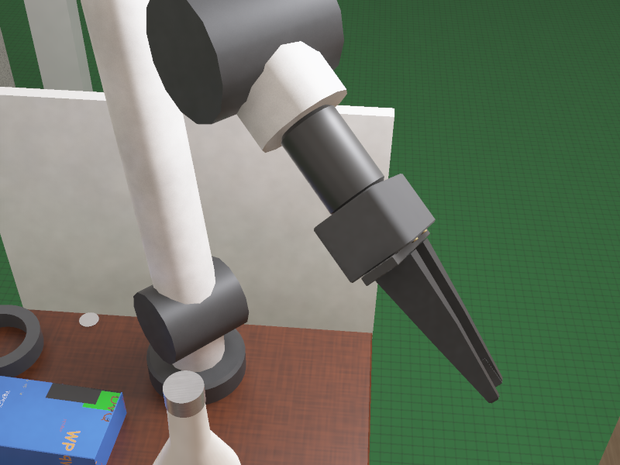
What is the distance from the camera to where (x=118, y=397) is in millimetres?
891

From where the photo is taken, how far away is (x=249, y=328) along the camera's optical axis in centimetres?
102.9

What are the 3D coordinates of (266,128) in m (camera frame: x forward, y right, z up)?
(0.503, -0.028, 0.066)

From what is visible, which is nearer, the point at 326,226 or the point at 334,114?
the point at 326,226

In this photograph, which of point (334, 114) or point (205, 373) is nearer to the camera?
point (334, 114)

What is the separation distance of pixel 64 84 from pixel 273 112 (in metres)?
2.286

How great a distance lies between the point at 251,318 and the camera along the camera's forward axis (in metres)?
1.273

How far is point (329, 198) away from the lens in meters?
0.510

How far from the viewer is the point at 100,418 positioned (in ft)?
2.854

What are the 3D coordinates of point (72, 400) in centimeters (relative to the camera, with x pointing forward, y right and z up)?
(88.8, -26.6, -18.8)

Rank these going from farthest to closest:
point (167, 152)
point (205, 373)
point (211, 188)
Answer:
point (211, 188), point (205, 373), point (167, 152)

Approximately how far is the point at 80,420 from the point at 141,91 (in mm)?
374

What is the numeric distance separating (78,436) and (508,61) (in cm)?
275.8

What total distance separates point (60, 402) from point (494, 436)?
122.7 cm

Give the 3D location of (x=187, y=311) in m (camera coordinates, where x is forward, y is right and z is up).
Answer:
(0.859, -0.133, -0.086)

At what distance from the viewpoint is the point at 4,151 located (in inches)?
43.06

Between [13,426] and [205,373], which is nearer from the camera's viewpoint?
[13,426]

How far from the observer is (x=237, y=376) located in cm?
94.0

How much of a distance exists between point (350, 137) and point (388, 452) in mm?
1421

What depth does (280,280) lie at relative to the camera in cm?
121.2

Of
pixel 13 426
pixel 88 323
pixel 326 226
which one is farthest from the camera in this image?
pixel 88 323

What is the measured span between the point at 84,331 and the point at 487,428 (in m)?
1.149

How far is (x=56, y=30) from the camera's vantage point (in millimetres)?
2479
